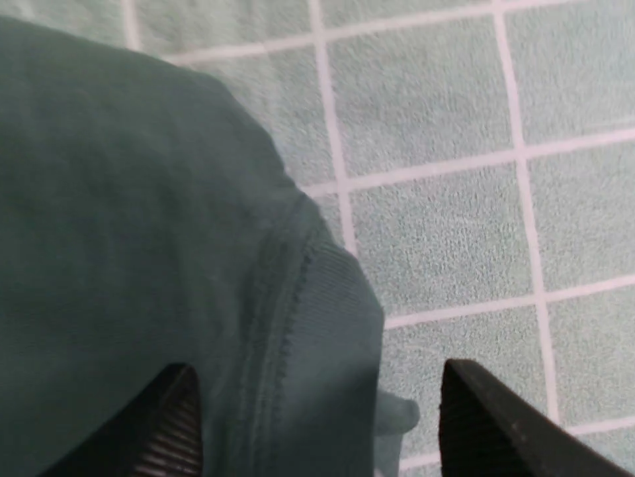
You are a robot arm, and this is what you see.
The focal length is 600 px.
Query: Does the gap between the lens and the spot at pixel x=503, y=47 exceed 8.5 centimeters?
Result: yep
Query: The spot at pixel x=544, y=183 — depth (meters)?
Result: approximately 0.194 meters
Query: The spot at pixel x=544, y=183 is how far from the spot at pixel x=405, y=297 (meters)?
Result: approximately 0.057 meters
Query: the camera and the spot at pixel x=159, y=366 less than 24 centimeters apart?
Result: yep
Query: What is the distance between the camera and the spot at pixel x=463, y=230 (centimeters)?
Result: approximately 19.2 centimeters
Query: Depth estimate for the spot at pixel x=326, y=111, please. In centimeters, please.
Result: approximately 18.3 centimeters
